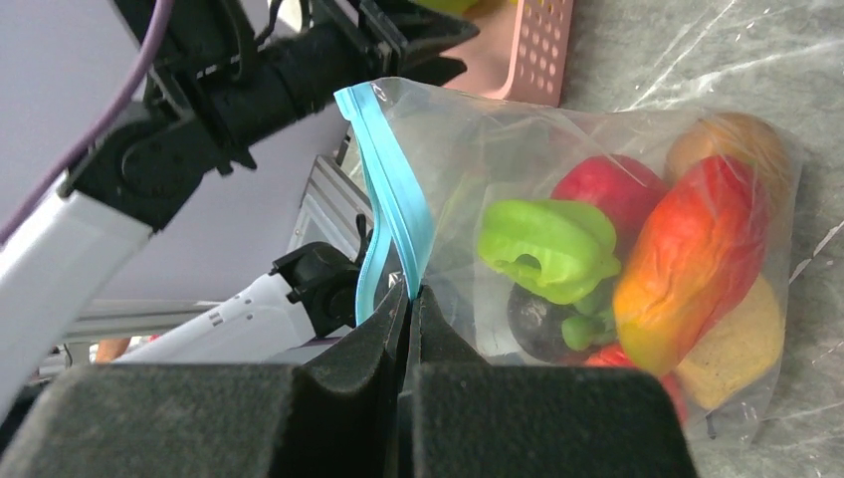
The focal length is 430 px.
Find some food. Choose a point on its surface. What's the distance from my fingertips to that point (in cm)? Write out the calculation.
Where the fingertips would meet: pixel (413, 291), depth ≈ 14.9 cm
Food: pixel (693, 266), depth ≈ 20.3 cm
Ahead = object depth - fingertip depth = 20.3 - 14.9 = 5.4 cm
Right of the fingertips ≈ 13.1 cm
Down from the fingertips ≈ -0.5 cm
Distance = √(ahead² + right² + down²) = √(5.4² + 13.1² + (-0.5)²) = 14.2 cm
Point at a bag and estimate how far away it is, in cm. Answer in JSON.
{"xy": [587, 228], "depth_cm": 22.1}
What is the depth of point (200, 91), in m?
0.258
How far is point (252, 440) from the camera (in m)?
0.030
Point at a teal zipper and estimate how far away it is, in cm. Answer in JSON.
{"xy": [402, 224], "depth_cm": 13.4}
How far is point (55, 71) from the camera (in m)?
0.452
